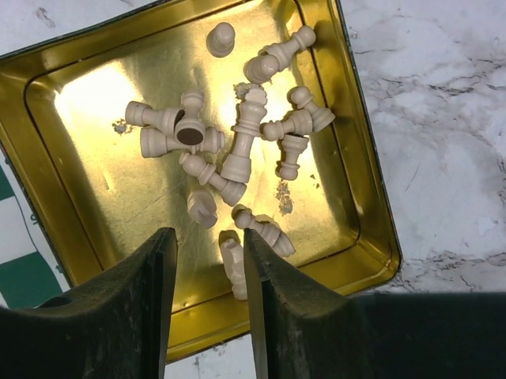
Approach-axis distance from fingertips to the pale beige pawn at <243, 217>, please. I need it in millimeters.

approx. 44 mm

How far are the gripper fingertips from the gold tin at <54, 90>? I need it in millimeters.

approx. 130 mm

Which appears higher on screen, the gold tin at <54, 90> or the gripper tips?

the gold tin at <54, 90>

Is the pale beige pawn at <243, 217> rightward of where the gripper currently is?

yep

